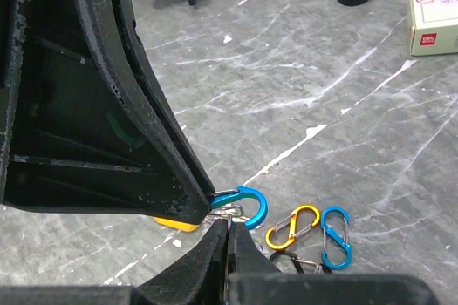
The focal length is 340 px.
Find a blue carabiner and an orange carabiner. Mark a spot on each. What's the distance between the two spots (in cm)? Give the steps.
Blue carabiner: at (329, 232), depth ≈ 27.1 cm
Orange carabiner: at (290, 220), depth ≈ 28.6 cm
Gap across the image ≈ 2.9 cm
Depth gap = 28.6 - 27.1 = 1.5 cm
Total distance = √(gap across the image² + depth gap²) = √(2.9² + 1.5²) = 3.3 cm
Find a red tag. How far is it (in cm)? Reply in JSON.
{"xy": [427, 39], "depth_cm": 32.4}
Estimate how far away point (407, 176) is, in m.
0.287
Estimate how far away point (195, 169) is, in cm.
14.8
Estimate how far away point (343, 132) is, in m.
0.320
